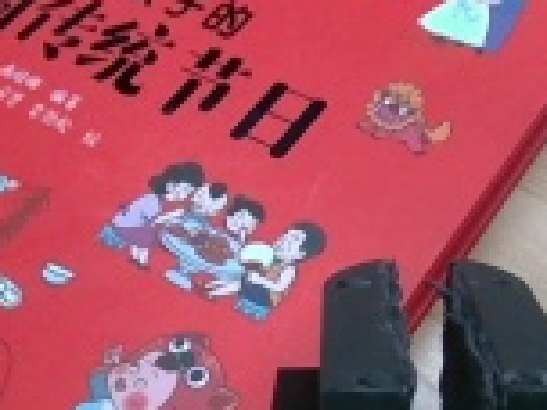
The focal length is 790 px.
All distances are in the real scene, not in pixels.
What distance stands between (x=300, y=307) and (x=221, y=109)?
5.6 cm

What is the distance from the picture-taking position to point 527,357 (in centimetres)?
7.2

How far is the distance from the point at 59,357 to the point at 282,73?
0.067m

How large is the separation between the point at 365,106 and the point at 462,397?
75 millimetres

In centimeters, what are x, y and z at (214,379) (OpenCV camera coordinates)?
(-0.7, 2.2, 10.0)

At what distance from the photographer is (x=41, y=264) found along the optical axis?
13.5 cm

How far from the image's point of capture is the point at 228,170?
140 millimetres

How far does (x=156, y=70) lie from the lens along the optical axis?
6.26 inches

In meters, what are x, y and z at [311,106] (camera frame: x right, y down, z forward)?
(0.007, -0.018, 0.146)

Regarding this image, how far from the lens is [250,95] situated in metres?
0.151

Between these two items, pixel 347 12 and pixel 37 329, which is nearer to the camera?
pixel 37 329

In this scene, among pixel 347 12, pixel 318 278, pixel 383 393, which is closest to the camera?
pixel 383 393

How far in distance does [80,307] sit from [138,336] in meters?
0.012

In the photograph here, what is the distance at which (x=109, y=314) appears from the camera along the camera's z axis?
0.127 meters

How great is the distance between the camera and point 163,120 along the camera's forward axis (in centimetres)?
15.1

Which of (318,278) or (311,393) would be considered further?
(318,278)

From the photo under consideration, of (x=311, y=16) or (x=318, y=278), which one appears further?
(x=311, y=16)

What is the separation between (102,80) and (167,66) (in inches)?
0.51

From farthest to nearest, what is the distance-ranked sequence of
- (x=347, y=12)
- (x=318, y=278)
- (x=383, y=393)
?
(x=347, y=12) > (x=318, y=278) > (x=383, y=393)

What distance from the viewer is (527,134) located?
0.138m

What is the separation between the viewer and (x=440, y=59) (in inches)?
5.83

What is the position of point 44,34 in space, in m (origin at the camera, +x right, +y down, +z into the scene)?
(-0.047, -0.035, 0.172)
